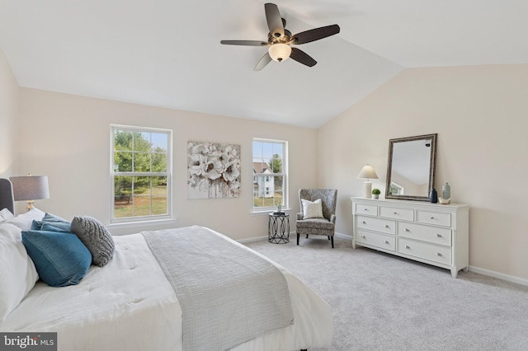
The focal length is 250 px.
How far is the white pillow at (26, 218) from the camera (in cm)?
178.9
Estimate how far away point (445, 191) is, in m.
3.467
